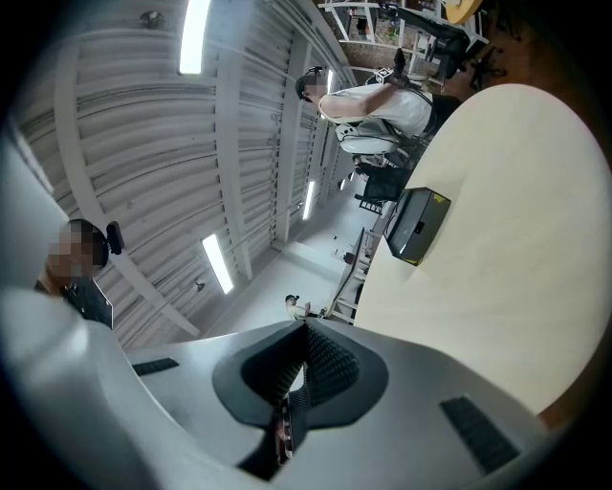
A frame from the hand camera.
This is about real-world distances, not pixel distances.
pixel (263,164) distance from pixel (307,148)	174 centimetres
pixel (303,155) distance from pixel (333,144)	118 centimetres
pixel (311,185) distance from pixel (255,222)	179 centimetres
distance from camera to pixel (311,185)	371 centimetres
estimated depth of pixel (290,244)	423 centimetres
